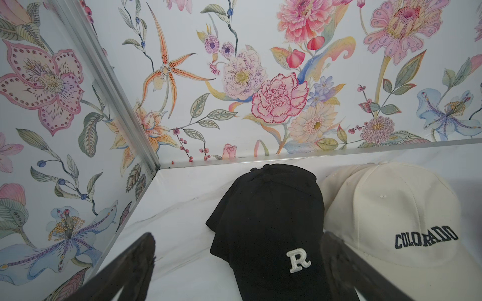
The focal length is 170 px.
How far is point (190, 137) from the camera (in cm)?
55.0
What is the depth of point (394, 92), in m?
0.449
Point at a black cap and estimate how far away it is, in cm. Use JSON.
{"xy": [265, 221], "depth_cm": 23.9}
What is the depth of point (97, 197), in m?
0.414
